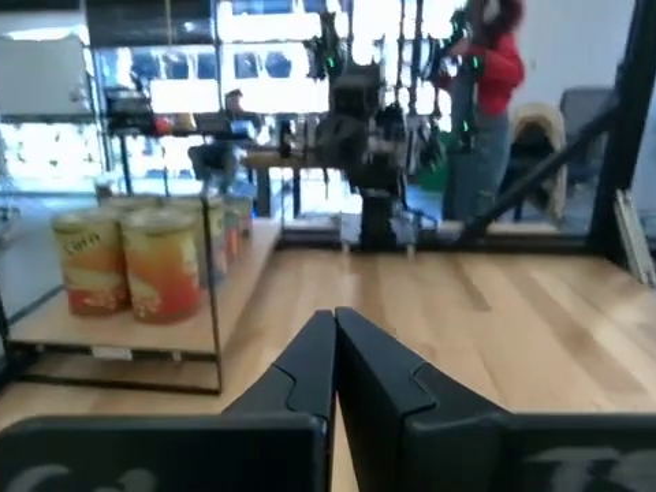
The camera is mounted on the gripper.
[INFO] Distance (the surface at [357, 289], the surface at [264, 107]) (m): 3.36
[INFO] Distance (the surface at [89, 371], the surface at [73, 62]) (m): 3.85
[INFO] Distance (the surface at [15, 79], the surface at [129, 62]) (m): 0.93
